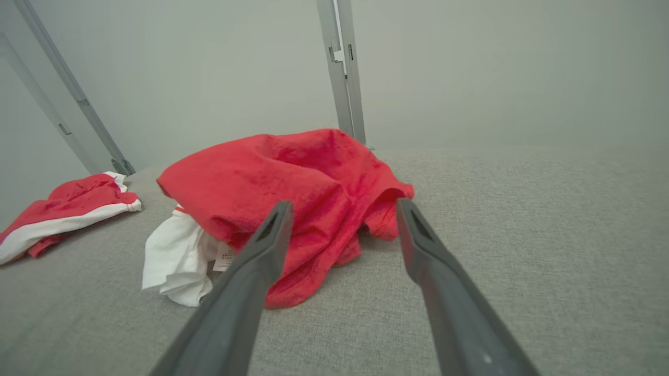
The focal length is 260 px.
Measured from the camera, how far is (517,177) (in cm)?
29.2

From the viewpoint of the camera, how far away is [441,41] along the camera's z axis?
1.817 ft

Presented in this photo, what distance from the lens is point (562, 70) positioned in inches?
20.41

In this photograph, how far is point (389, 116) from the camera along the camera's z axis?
678 mm

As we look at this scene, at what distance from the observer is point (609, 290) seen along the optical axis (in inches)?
6.67

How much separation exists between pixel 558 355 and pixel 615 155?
29.9cm

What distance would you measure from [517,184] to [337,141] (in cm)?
20.8

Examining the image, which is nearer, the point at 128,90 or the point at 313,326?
the point at 313,326

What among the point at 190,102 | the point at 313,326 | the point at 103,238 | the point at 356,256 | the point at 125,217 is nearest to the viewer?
the point at 313,326

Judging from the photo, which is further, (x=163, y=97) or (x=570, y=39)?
(x=163, y=97)

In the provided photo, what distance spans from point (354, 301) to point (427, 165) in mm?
223

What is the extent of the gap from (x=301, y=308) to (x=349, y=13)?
618 millimetres

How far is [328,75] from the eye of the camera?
0.67 meters

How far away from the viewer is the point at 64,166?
74.5 cm

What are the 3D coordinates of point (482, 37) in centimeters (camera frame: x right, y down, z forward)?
(30.8, -31.4, 52.9)

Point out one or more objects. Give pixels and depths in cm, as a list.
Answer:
- garment [272,178]: 21.1 cm

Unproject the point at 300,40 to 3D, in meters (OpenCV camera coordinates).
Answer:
(-0.085, -0.365, 0.637)

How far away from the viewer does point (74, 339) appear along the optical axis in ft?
0.72
